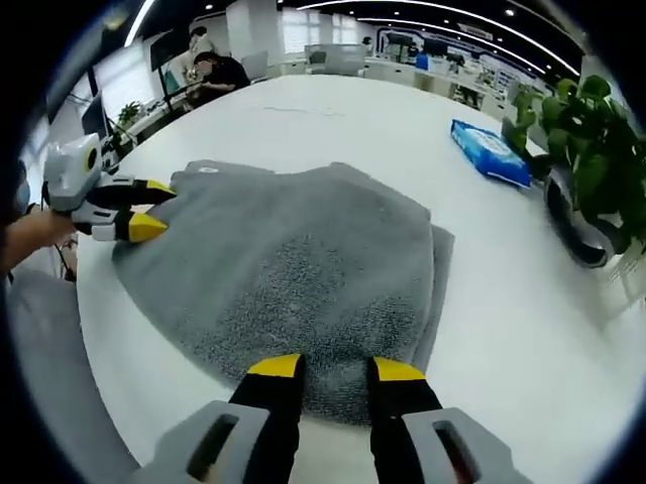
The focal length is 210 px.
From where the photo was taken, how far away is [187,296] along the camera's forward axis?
0.422ft

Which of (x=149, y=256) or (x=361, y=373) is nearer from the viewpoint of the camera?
(x=361, y=373)

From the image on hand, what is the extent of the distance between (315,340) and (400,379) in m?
0.049

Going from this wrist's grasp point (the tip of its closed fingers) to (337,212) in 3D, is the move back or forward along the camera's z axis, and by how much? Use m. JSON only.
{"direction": "forward", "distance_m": 0.025}

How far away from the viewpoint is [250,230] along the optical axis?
0.514ft

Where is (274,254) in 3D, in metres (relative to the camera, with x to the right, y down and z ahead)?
(-0.039, -0.003, 0.136)

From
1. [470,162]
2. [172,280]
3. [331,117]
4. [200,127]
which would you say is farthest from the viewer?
[200,127]

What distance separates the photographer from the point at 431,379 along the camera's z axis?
0.364 feet

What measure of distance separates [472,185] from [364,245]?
8.16 inches

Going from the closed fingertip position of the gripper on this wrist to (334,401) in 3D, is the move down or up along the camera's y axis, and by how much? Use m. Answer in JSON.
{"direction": "down", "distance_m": 0.020}

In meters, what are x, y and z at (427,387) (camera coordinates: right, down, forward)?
(0.039, 0.053, 0.070)

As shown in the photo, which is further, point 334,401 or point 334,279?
point 334,279

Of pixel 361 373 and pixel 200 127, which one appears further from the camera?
pixel 200 127

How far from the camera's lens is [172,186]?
0.703 feet

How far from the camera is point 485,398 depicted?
0.097m

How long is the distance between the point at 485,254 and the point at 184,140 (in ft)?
1.990

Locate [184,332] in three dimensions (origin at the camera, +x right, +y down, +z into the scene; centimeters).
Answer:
(-10.3, 5.1, 11.5)

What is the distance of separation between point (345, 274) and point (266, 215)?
0.271ft

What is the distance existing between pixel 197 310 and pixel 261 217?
0.088m

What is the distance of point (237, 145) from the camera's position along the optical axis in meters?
0.292

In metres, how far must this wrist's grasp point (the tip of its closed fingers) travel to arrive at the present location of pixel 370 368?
0.034

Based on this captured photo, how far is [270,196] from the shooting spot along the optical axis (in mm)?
176

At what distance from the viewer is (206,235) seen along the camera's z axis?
0.161m

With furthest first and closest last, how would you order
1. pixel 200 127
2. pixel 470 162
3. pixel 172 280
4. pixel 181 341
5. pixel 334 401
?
pixel 200 127
pixel 470 162
pixel 172 280
pixel 181 341
pixel 334 401

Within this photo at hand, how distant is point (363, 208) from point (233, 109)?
1.956 ft

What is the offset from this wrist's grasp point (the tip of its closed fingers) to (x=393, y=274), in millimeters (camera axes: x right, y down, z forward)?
(27, -45, 4)

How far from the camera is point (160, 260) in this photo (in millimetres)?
148
